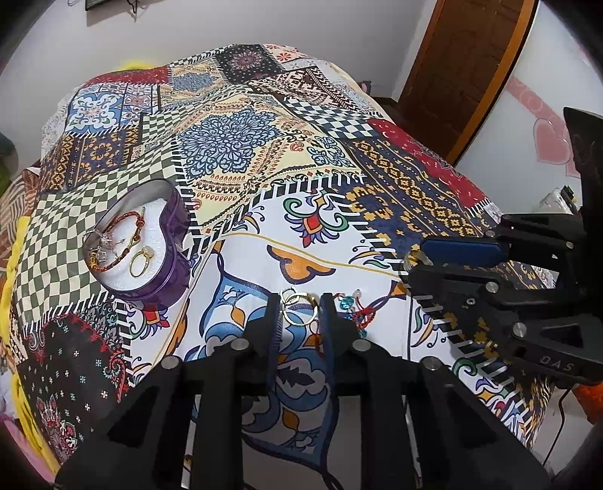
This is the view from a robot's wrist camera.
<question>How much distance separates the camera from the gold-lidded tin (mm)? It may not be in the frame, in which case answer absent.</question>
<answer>absent</answer>
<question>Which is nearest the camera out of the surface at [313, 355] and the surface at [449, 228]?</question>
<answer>Should be the surface at [313, 355].</answer>
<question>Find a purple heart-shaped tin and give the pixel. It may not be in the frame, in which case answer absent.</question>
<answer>[166, 259]</answer>
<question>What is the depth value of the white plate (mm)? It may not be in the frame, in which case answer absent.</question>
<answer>absent</answer>
